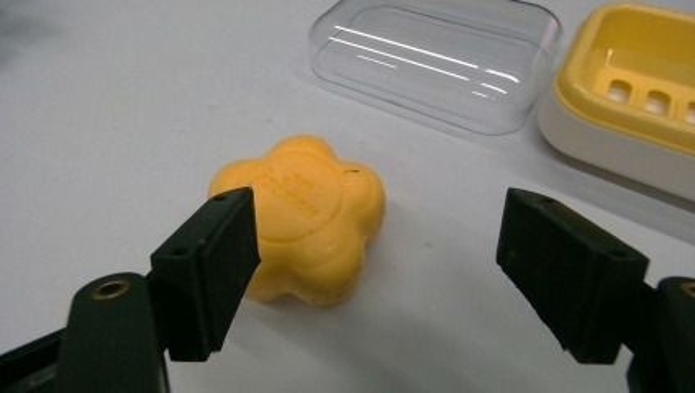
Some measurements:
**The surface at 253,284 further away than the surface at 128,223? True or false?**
false

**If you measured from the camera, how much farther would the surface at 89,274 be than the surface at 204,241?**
3.0 inches

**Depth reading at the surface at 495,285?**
5.3 inches

